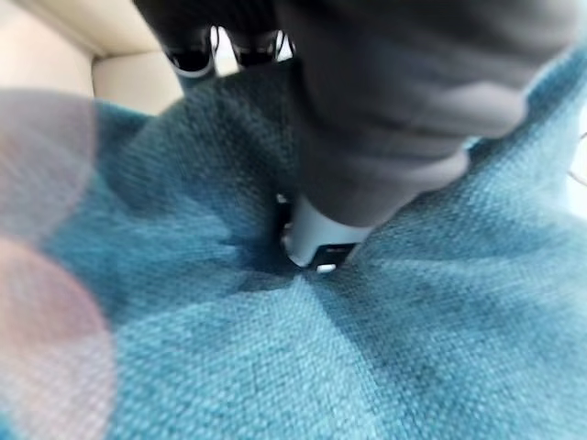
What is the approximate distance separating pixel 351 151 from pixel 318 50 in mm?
19

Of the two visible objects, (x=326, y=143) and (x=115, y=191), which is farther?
(x=115, y=191)

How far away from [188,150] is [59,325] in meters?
0.063

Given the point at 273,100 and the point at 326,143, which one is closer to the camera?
the point at 326,143

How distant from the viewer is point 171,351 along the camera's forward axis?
0.088 m

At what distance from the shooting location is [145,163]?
0.091 meters

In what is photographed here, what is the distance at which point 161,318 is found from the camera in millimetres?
92

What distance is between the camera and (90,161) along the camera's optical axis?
9.1 cm

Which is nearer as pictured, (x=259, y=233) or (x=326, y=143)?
(x=326, y=143)

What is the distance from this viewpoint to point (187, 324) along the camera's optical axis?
0.305ft

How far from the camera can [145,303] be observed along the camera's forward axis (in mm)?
92

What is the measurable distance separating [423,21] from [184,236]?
85 mm

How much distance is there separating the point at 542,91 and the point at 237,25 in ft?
0.332

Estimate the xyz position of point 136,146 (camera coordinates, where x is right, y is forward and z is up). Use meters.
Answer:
(-0.051, 0.090, 0.028)

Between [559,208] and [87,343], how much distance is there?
6.46 inches

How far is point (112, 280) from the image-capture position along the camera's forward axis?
0.300ft

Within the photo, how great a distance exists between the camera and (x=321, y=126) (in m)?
0.061

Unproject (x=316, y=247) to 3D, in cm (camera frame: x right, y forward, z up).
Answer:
(0.5, 9.3, -0.4)

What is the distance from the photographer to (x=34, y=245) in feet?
0.277

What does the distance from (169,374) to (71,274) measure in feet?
0.140

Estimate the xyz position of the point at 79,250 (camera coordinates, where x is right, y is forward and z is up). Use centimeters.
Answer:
(-6.9, 8.9, -0.4)
